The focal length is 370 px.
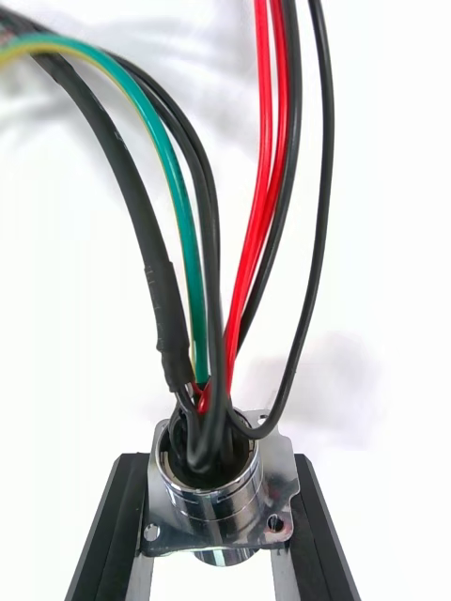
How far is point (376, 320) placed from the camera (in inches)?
3.86

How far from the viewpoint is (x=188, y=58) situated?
95mm

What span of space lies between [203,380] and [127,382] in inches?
2.33

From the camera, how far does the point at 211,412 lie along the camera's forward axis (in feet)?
0.273

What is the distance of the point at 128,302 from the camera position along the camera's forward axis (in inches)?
4.88

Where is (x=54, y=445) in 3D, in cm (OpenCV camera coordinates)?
(-7.3, 6.4, 15.9)

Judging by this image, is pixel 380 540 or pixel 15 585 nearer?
pixel 380 540

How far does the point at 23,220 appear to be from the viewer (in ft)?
0.421

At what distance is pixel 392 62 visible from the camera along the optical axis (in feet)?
0.264

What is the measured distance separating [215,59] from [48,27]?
0.172 ft

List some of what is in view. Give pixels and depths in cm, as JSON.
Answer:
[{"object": "metal socket", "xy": [234, 512], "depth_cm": 8.8}]

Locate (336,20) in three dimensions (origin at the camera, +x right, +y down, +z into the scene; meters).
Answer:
(0.026, -0.063, 0.082)

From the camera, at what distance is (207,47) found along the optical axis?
0.093 m

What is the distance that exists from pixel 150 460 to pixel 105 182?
0.083 meters

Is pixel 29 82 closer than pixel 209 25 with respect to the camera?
No

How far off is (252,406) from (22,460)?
12.2 centimetres

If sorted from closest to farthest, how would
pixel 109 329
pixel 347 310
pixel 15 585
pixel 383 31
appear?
pixel 383 31
pixel 347 310
pixel 109 329
pixel 15 585

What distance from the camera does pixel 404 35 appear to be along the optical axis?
0.079 meters
